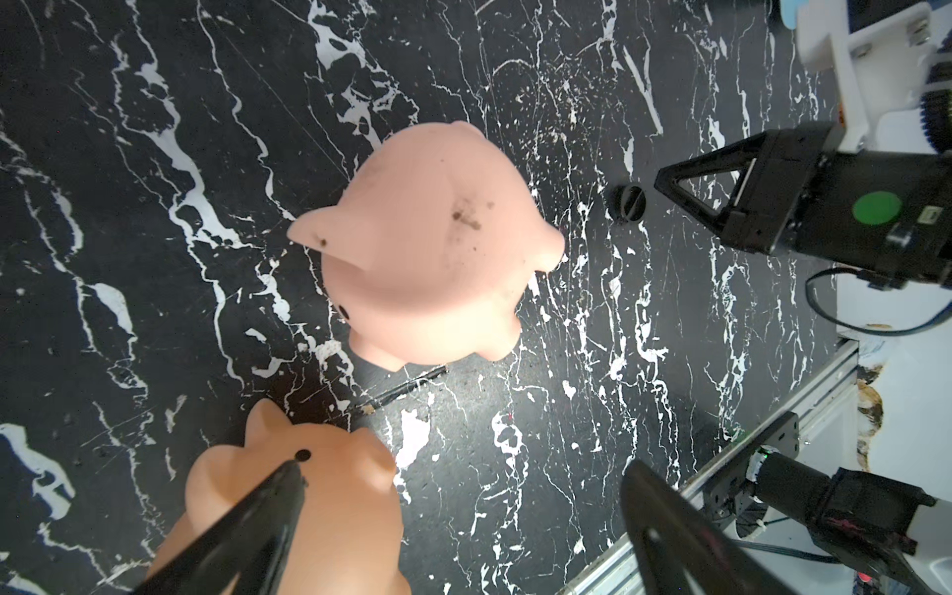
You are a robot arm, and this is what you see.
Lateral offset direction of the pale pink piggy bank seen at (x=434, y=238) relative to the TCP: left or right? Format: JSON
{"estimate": "left"}
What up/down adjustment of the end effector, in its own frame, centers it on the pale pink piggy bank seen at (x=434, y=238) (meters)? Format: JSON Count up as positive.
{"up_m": 0.048}
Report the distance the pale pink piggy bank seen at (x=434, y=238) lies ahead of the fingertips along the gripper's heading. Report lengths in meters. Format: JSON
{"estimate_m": 0.058}
